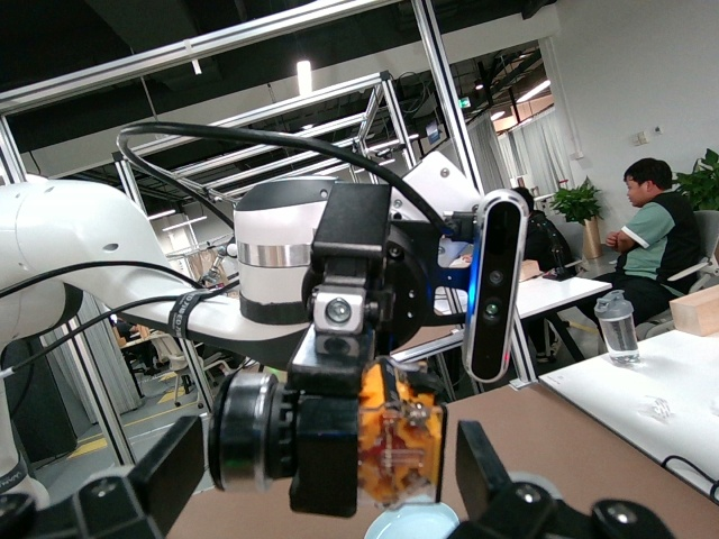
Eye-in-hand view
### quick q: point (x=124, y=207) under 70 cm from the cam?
Yes

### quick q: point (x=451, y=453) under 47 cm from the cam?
No

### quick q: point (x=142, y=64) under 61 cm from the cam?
No

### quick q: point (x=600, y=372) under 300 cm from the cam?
Yes

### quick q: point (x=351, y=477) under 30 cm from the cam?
Yes

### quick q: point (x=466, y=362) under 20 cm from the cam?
No

